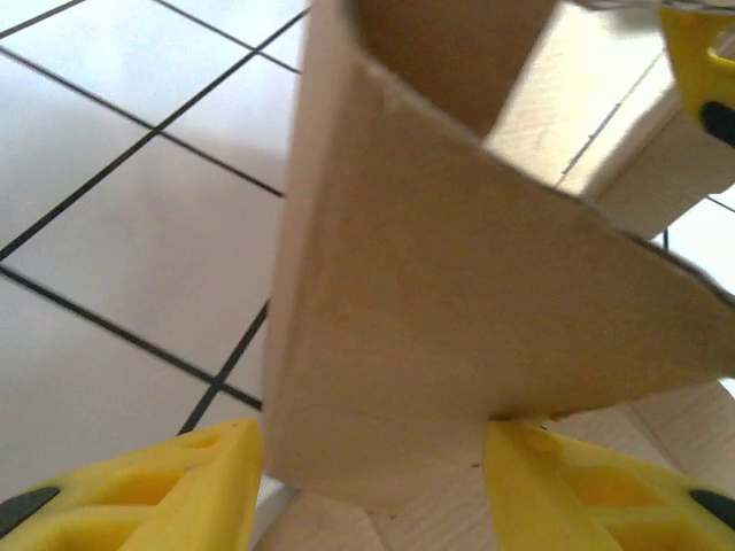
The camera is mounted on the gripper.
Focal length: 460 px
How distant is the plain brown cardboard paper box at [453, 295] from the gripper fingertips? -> approx. 1.7 inches
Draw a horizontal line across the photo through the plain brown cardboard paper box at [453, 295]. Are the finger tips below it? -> yes
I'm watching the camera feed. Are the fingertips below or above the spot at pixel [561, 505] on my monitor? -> above
